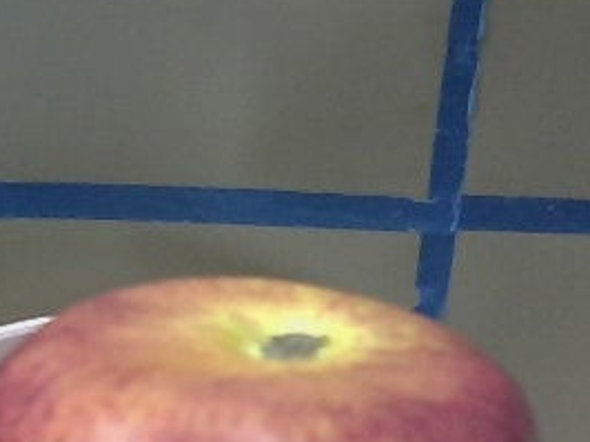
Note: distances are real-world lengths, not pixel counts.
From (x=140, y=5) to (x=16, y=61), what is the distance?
0.115 ft

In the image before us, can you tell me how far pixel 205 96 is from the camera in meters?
0.28

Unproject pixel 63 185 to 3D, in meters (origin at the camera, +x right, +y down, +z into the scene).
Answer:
(-0.061, -0.010, 0.273)

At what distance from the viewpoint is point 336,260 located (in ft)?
0.94

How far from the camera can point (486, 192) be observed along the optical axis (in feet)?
0.95

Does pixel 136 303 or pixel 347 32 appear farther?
pixel 347 32

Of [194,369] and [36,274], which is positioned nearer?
[194,369]

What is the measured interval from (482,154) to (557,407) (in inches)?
3.00

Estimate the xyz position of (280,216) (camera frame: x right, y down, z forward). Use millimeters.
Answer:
(-4, -1, 283)

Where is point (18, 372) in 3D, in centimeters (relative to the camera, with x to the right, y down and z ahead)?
(-3.2, 1.8, 11.8)

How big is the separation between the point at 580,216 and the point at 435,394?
188 millimetres

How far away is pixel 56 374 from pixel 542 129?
7.98 inches

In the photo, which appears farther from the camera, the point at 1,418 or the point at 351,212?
the point at 351,212

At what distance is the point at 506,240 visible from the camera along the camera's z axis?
0.29 meters

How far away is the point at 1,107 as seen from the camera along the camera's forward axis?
0.27 metres

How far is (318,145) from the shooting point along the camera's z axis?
28.2cm

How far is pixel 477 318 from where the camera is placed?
296mm

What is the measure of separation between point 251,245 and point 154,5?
2.66 inches

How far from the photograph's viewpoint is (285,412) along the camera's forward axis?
0.350 ft

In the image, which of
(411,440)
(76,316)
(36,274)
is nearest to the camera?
(411,440)

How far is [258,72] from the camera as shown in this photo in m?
0.28

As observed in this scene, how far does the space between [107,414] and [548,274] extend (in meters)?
0.21

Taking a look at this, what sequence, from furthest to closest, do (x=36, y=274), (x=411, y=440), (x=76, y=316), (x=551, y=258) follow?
(x=551, y=258) > (x=36, y=274) > (x=76, y=316) > (x=411, y=440)
